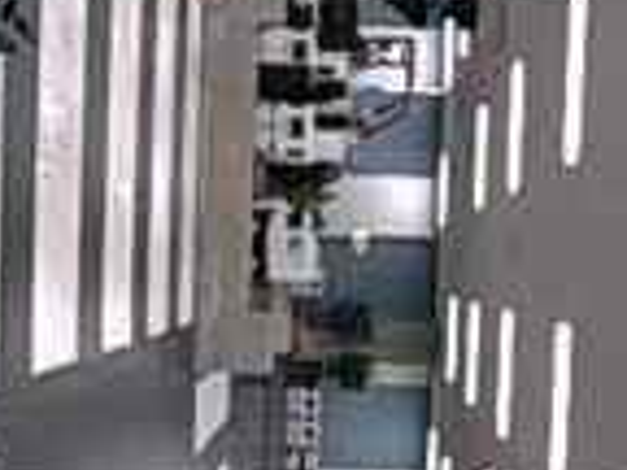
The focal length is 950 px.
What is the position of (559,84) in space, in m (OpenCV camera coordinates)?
(1.742, -1.052, 6.655)

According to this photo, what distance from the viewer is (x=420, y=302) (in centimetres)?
964.3

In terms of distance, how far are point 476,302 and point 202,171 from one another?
3.150 meters

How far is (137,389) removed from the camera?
4.560 metres

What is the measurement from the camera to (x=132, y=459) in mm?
4468

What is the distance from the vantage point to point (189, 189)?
234.95 inches

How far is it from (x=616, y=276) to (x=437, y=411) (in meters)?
4.504

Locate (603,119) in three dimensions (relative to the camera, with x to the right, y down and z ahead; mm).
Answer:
(1743, -688, 5629)

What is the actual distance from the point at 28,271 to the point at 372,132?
6.571 m

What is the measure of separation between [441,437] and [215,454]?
3177 millimetres

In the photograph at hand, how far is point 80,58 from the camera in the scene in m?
3.731

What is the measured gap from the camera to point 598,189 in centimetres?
567.7

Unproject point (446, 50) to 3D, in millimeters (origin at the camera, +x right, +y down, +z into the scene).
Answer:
(1382, -1892, 9832)

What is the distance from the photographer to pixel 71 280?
11.885 ft

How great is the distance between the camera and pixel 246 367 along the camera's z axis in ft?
21.974

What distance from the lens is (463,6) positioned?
8698 mm

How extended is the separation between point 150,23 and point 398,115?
5210 mm
